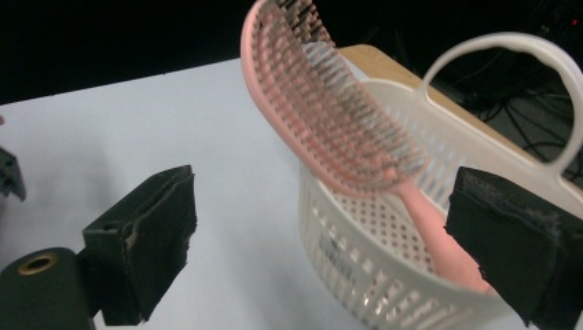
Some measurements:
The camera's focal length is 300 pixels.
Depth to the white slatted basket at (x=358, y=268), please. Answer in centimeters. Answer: roughly 15.1 cm
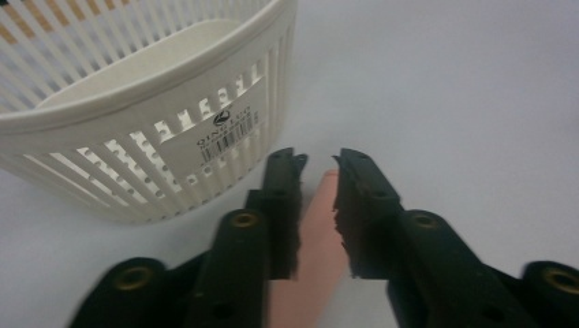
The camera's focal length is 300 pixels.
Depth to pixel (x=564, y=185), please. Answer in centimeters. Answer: roughly 18.2 cm
